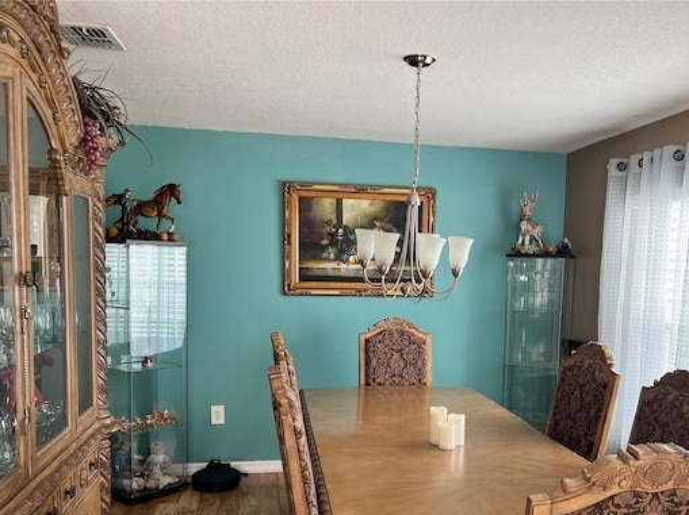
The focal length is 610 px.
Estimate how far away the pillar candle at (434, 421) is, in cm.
249.8
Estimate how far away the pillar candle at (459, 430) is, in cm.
247.7
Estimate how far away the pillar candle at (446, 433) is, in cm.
242.0
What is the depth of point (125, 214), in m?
3.77
